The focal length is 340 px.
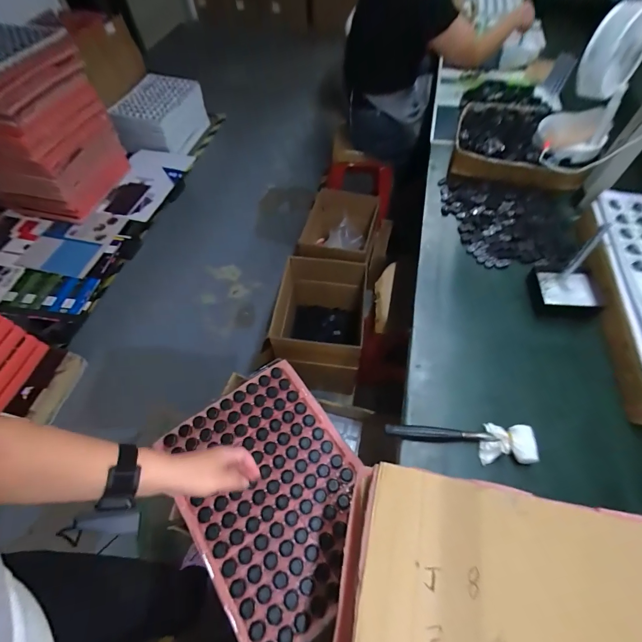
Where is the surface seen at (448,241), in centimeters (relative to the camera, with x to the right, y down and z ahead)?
(30.2, -18.9, 79.9)

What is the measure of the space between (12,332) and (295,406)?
43.72 inches

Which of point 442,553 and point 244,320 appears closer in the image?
point 442,553

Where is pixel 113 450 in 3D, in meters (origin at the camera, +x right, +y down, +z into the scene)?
(-0.255, 0.160, 0.415)

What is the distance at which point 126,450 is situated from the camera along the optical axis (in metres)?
0.425

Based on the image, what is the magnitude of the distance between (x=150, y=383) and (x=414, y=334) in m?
1.404

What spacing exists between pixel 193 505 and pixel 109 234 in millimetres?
1510

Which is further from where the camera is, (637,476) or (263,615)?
(263,615)

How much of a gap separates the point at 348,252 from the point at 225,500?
0.922m

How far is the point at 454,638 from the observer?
37.1 centimetres

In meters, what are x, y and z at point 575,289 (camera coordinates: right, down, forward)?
(0.508, -0.063, 0.672)

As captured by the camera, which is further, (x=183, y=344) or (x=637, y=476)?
(x=183, y=344)

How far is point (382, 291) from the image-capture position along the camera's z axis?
1072 mm

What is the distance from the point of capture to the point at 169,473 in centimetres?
43.5

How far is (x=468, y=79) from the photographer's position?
1109 mm

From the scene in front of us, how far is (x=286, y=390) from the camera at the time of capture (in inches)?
33.61

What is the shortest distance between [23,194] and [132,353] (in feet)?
3.035

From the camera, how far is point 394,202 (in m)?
1.453

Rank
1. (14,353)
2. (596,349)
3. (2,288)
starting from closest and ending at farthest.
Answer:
(596,349) → (14,353) → (2,288)

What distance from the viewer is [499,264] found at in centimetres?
74.9

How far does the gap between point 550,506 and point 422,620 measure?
20.9cm

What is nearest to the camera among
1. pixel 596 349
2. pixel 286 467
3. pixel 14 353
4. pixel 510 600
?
pixel 510 600

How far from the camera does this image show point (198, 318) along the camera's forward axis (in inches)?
62.73
